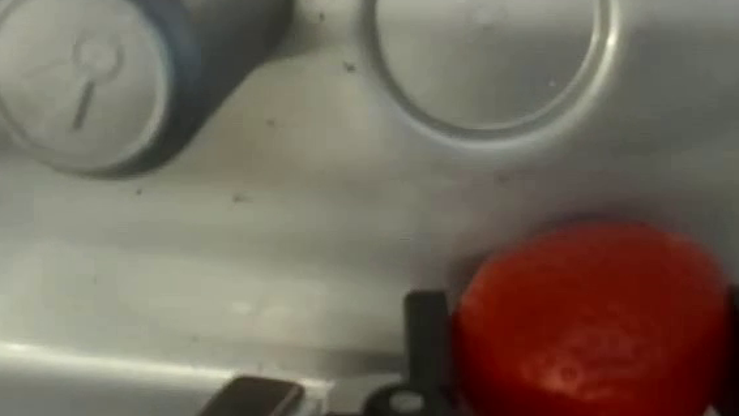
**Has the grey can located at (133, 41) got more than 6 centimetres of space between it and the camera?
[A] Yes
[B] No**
A

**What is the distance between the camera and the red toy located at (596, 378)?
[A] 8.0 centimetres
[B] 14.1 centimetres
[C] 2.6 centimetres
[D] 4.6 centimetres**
B

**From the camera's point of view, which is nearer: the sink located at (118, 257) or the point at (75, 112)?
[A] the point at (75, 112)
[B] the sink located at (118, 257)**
A

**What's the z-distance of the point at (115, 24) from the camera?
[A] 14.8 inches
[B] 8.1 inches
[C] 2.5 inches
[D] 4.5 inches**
D

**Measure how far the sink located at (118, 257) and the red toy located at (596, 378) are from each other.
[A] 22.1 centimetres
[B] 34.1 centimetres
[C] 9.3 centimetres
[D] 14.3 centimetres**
C

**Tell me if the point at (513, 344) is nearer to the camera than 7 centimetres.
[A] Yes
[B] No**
B

